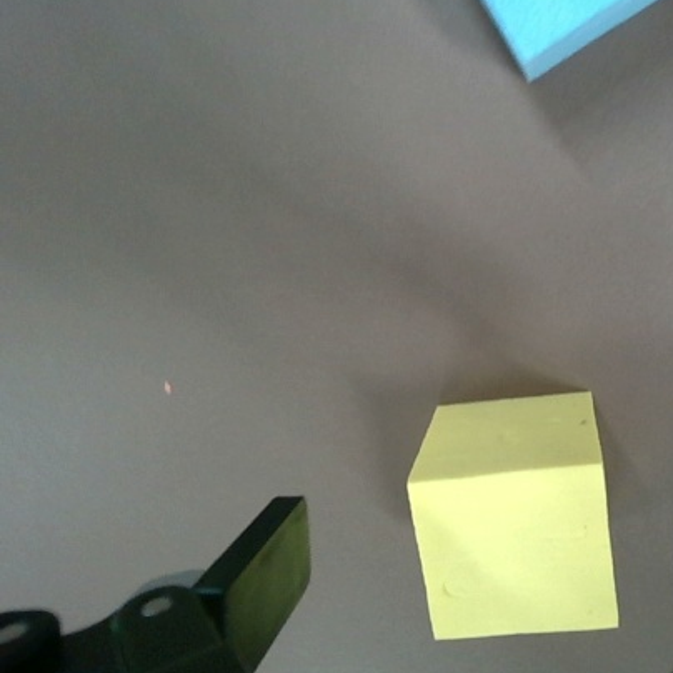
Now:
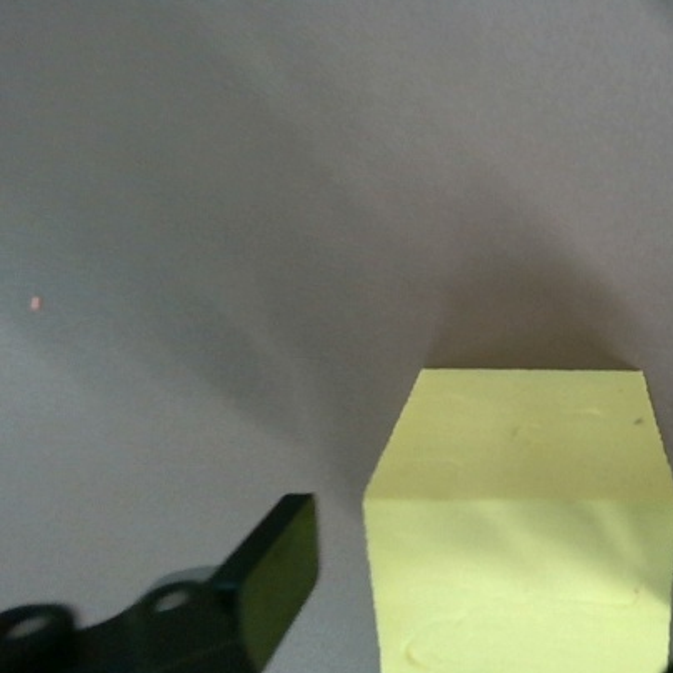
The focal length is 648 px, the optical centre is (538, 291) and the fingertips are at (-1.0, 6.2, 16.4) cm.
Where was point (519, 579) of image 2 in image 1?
[510, 528]
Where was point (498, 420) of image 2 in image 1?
[490, 431]
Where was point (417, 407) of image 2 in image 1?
[436, 429]
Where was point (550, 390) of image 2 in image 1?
[526, 411]
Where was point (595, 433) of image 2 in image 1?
[554, 433]
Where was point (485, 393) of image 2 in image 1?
[481, 418]
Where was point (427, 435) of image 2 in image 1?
[444, 444]
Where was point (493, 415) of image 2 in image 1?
[487, 429]
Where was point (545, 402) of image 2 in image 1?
[522, 418]
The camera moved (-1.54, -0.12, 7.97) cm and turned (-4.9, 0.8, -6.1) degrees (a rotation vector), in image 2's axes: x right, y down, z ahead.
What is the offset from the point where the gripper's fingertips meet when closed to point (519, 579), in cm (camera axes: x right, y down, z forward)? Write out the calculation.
Same point in image 1: (510, 528)
Lens distortion: small
Corrected for the turn = (510, 528) rotated by (4.9, -0.8, 6.1) degrees = (480, 463)
Shift in y = 463 - 579 = -116 px
Pixels from centre = 463 - 291 = 172 px
Depth = (focal length × move down - pixels from centre × move ahead) / shift = (648 × (-0.12) - 172 × 7.97) / (-116) = (-77.76 - 1370.84) / (-116) = -1448.6 / (-116) = 12.5 cm
Right of the camera = (x - centre x) × depth / focal length = (519 - 538) × 12.5 / 648 = -0.4 cm
Down from the camera = (y - centre y) × depth / focal length = (579 - 291) × 12.5 / 648 = 5.6 cm
From the fingertips = (right, down, depth) - fingertips = (-0.4, 5.6, 12.5) - (-1.0, 6.2, 16.4) = (0.6, -0.6, -3.9) cm
Between the fingers? maybe
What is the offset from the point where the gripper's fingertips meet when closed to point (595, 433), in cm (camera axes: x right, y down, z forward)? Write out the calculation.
Same point in image 1: (554, 433)
Lens distortion: small
Corrected for the turn = (554, 433) rotated by (4.9, -0.8, 6.1) degrees = (533, 376)
Shift in x = 533 - 595 = -62 px
Pixels from centre = 533 - 538 = -5 px
Depth = (focal length × move right - pixels from centre × move ahead) / shift = (648 × (-1.54) - (-5) × 7.97) / (-62) = (-997.92 - (-39.85)) / (-62) = -958.07 / (-62) = 15.5 cm
Right of the camera = (x - centre x) × depth / focal length = (595 - 538) × 15.5 / 648 = 1.4 cm
Down from the camera = (y - centre y) × depth / focal length = (433 - 291) × 15.5 / 648 = 3.4 cm
From the fingertips = (right, down, depth) - fingertips = (1.4, 3.4, 15.5) - (-1.0, 6.2, 16.4) = (2.4, -2.8, -0.9) cm
Between the fingers? no
